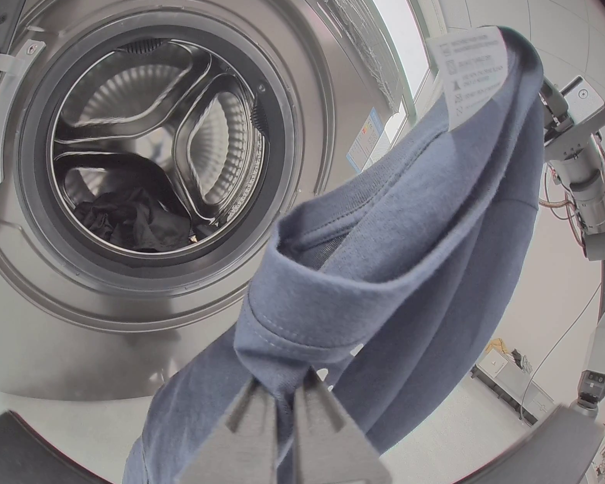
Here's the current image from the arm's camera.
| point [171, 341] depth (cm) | 26.0 |
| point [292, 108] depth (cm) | 22.6 |
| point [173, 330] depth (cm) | 25.3 |
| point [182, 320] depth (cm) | 26.0 |
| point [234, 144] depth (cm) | 49.7 |
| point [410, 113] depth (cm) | 181.2 |
